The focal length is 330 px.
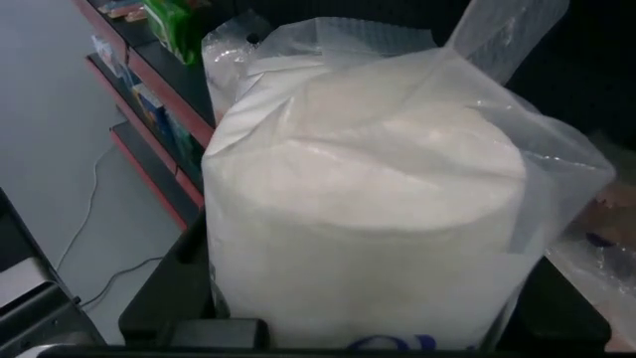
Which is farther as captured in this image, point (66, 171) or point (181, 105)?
point (66, 171)

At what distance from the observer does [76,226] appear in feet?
4.401

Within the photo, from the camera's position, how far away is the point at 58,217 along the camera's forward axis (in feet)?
4.355

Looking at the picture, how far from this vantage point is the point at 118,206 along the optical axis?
1393 millimetres

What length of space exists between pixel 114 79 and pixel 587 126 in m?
1.205

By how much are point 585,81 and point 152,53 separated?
0.761m

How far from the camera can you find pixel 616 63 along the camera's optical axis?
1.113 ft

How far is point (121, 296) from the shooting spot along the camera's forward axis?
124.8cm

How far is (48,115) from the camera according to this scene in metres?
1.390

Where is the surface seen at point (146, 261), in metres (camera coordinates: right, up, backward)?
(-0.661, -0.323, -1.315)

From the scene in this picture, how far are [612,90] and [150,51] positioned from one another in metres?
0.794

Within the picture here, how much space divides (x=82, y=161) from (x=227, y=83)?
4.299 feet

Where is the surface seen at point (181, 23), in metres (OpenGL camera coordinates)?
(-0.255, 0.305, -0.639)

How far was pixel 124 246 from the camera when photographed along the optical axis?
4.366 feet

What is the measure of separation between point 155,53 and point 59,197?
3.293 ft

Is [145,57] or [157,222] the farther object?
[157,222]

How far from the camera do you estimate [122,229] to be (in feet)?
4.448

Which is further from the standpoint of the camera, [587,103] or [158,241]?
[158,241]

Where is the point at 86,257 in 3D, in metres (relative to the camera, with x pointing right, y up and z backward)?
(-0.884, -0.302, -1.294)

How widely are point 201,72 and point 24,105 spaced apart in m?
1.154

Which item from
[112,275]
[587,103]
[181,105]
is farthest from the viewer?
[112,275]

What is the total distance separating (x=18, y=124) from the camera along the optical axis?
1.337 m

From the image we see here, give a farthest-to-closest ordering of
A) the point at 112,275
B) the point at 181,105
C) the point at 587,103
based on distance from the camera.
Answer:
the point at 112,275
the point at 181,105
the point at 587,103
